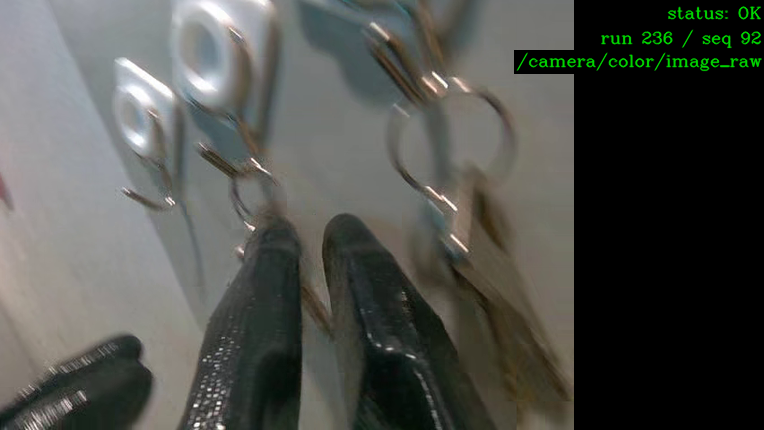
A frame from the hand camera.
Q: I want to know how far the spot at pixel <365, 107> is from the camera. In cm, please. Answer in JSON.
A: {"result_cm": 8.7}
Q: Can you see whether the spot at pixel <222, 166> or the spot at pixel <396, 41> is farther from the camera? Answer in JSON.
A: {"result": "spot at pixel <222, 166>"}
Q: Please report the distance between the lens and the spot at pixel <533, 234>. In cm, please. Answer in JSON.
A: {"result_cm": 7.2}
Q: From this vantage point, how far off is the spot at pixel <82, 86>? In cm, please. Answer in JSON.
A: {"result_cm": 20.6}
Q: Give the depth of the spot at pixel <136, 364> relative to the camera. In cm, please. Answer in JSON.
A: {"result_cm": 13.4}
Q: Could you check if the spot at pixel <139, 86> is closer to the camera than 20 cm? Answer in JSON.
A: {"result": true}
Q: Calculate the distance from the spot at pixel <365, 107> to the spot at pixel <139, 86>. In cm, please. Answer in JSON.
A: {"result_cm": 10.8}
